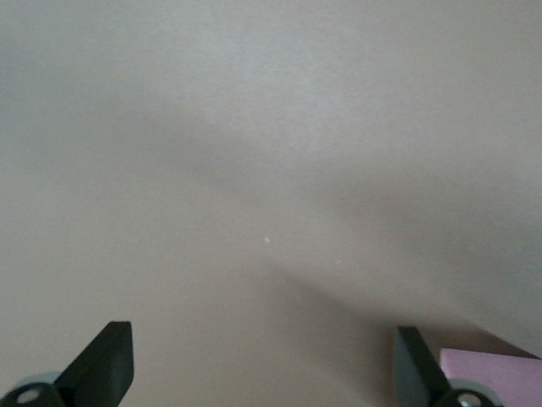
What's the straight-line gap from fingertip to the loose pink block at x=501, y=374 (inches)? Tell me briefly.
The gap from the gripper tips to the loose pink block at x=501, y=374 is around 6.3in.
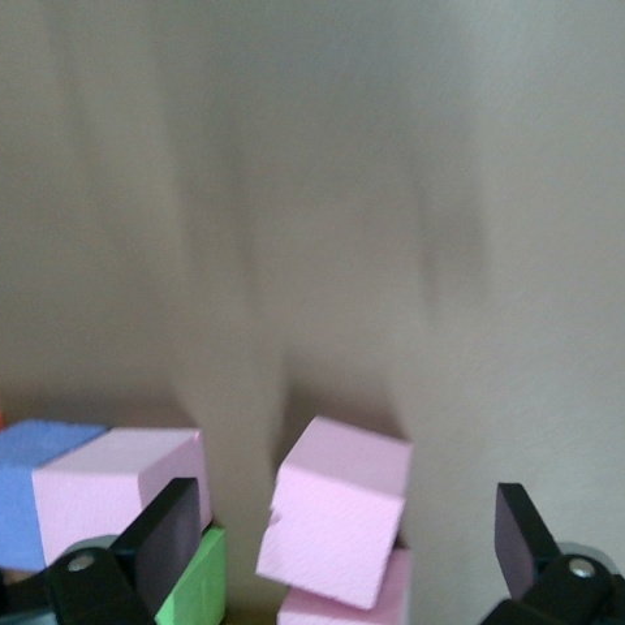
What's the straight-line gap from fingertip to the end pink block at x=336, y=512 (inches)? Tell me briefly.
The gap from the gripper tips to the end pink block at x=336, y=512 is around 2.8in.
